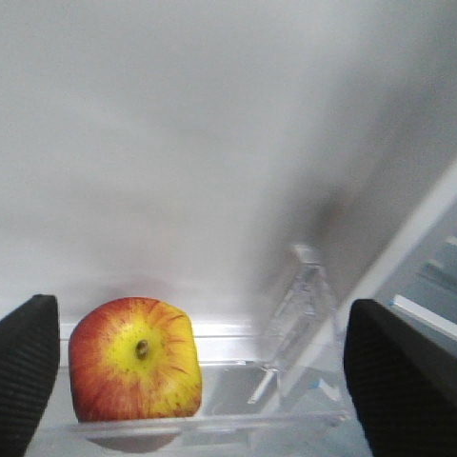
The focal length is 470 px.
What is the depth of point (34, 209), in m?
0.214
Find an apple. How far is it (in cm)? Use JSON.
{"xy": [132, 351], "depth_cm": 21.8}
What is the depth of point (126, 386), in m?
0.208
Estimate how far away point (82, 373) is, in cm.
21.1
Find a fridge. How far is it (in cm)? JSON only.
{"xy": [257, 166], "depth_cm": 22.2}
